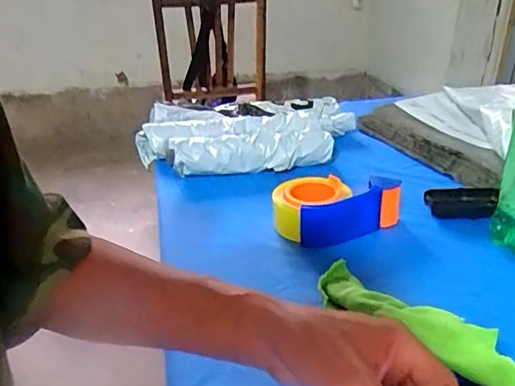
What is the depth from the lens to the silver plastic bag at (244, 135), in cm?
86.8
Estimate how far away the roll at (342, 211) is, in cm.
63.6
